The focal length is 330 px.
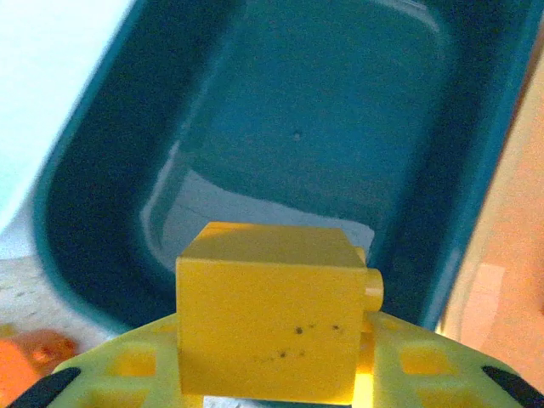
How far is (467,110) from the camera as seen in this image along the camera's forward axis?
15.5 cm

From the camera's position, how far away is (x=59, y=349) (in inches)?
6.81

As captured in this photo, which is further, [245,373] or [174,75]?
[174,75]

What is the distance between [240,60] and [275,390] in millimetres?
192

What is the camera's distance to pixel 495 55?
149 mm

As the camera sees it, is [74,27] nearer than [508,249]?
No

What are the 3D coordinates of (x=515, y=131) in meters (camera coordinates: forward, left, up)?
(0.128, -0.094, 0.030)

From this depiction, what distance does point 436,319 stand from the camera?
116 millimetres

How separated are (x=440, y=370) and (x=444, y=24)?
20.9cm

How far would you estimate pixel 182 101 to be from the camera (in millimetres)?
198

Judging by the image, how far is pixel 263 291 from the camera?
0.06m

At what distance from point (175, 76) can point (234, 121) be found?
41 mm

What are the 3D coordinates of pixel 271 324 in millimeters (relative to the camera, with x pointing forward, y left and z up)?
(64, 0, -23)

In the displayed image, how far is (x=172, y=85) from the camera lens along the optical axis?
18.6 cm

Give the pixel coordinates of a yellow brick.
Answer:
(268, 326)

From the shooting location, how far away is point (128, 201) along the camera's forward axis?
7.17 inches

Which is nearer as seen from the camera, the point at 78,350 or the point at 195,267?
the point at 195,267

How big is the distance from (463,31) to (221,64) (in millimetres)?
142
